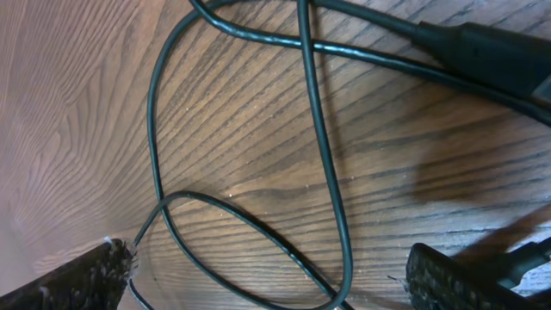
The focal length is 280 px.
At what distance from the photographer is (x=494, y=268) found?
103 millimetres

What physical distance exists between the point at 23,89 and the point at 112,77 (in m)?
0.182

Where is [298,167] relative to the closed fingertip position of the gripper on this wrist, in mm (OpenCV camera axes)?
(13, -28, 45)

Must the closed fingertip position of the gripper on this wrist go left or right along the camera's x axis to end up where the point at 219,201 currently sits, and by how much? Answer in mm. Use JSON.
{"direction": "left", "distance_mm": 33}

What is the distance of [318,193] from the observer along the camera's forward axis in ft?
0.453

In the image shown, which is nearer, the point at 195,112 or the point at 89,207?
the point at 195,112

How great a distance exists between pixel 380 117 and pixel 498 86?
0.038 meters

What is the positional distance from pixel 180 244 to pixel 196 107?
0.384 feet

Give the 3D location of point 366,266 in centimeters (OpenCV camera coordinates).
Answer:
(4.6, 5.6, 13.7)

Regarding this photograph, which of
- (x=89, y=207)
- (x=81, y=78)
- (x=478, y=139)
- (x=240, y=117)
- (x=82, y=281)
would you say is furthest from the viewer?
(x=89, y=207)

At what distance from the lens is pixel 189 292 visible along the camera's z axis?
24.2 centimetres

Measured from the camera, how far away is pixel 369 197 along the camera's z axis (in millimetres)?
124

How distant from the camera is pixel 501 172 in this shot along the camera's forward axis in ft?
0.313

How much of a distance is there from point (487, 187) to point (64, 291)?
0.130m

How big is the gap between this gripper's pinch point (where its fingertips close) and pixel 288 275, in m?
0.084

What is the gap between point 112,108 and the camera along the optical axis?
21.5cm

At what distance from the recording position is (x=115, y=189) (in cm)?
25.6

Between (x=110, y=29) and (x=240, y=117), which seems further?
(x=110, y=29)

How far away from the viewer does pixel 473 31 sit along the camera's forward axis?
0.082 metres

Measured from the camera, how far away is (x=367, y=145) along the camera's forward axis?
0.117 m

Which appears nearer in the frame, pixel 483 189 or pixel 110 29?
pixel 483 189

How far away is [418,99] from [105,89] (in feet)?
0.703

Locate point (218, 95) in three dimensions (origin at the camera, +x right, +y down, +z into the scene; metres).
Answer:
(-0.030, -0.032, 0.153)

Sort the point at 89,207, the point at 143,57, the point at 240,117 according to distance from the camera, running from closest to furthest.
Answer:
the point at 240,117 < the point at 143,57 < the point at 89,207

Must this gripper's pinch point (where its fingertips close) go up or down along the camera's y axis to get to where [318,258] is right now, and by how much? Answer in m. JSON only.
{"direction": "down", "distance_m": 0.022}

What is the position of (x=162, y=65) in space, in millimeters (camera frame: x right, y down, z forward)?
(-67, -53, 168)

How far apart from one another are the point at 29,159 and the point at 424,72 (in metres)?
0.462
